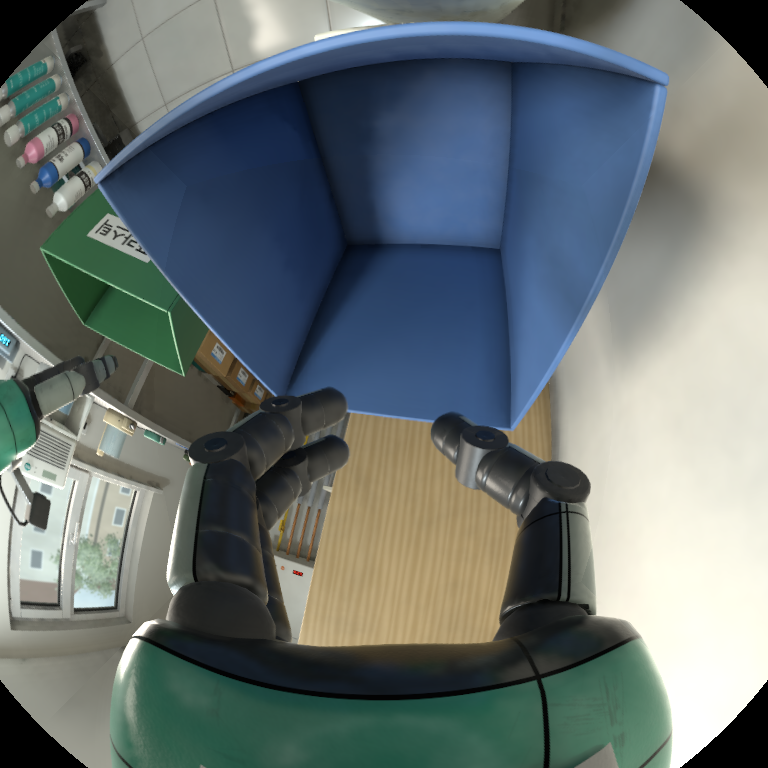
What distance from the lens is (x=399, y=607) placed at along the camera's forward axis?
13.24 inches

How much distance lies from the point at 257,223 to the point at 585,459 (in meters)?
0.51

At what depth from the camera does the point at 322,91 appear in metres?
0.25

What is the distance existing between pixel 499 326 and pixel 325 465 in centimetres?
34.0

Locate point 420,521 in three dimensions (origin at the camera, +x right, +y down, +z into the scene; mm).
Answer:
(54, 203, 396)

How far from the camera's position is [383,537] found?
0.39 metres

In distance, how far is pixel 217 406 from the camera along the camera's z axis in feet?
6.59

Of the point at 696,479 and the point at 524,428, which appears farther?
the point at 524,428

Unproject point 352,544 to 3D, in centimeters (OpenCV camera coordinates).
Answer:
(-4.7, 23.7, 38.6)

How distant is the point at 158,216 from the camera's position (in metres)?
0.15

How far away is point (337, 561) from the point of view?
0.38 metres

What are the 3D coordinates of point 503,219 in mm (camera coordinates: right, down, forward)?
(197, -271, 402)

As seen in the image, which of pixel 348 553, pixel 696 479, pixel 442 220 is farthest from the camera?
pixel 442 220

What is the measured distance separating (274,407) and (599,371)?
0.41 metres

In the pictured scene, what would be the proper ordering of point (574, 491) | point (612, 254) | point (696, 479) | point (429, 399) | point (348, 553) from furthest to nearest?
point (348, 553) > point (429, 399) > point (696, 479) > point (612, 254) > point (574, 491)

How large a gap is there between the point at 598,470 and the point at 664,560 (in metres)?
0.17

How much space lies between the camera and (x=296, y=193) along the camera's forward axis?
32.5 cm

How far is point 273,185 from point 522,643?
0.40 meters

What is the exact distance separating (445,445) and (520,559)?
6.0cm

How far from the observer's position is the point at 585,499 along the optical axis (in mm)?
66

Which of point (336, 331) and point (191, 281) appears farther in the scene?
point (336, 331)

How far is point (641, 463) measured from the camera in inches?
8.27
